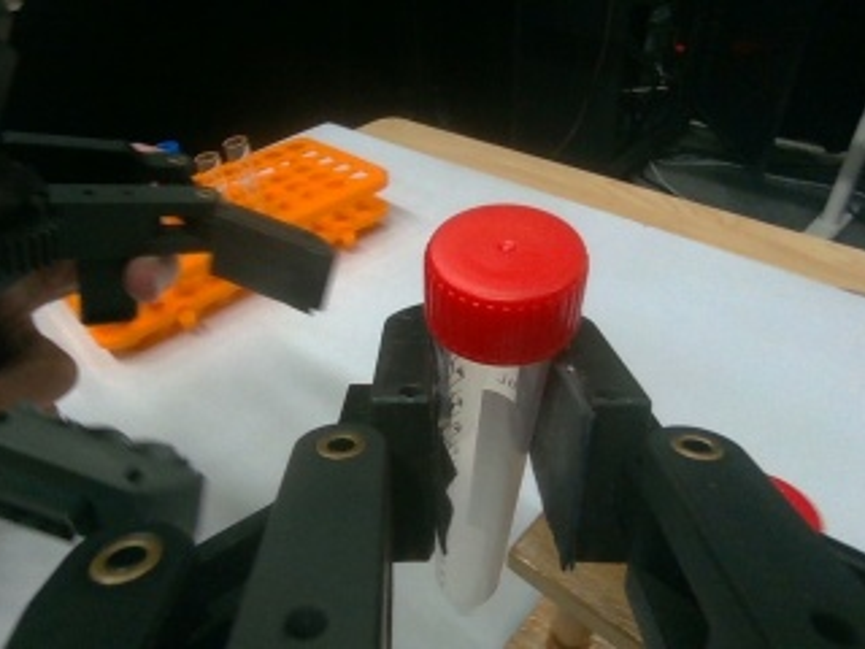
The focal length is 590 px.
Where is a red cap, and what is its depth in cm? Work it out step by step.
Location: (504, 260)
Opposite edges: (425, 285), (585, 285)
Apparent size = 585 - 425 = 160 px
True size ≈ 1.9 cm
Depth = focal length * true size / apparent size = 590 * 1.9 / 160 = 7.0 cm
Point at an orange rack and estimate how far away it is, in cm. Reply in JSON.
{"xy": [306, 182], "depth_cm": 45.6}
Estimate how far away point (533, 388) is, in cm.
8.1
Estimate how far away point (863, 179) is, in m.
1.723
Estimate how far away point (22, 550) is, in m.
0.272
